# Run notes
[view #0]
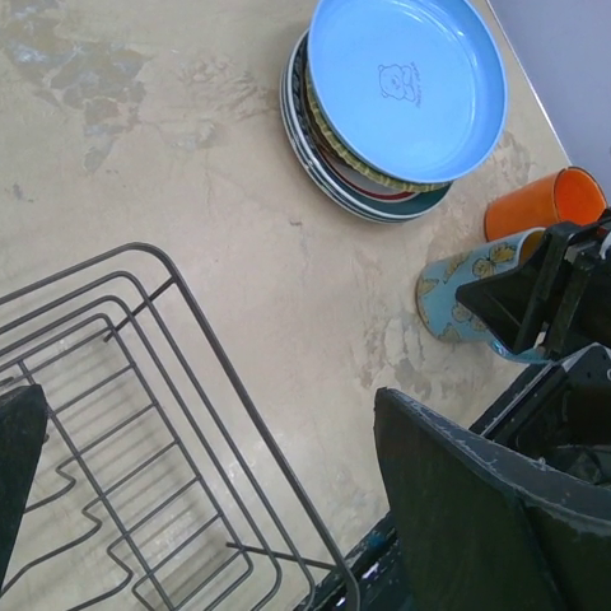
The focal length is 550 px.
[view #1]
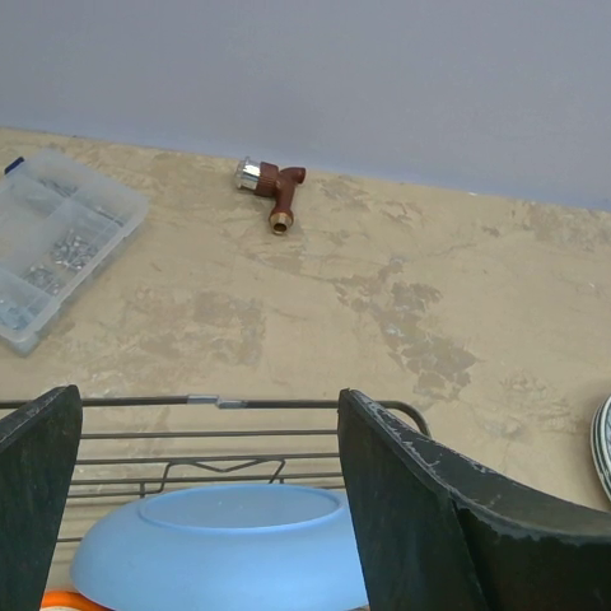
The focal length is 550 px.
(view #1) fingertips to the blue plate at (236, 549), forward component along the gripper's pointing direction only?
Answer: 6 mm
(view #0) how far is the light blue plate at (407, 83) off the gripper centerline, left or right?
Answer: right by 163 mm
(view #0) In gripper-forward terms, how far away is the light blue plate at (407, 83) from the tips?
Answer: 399 mm
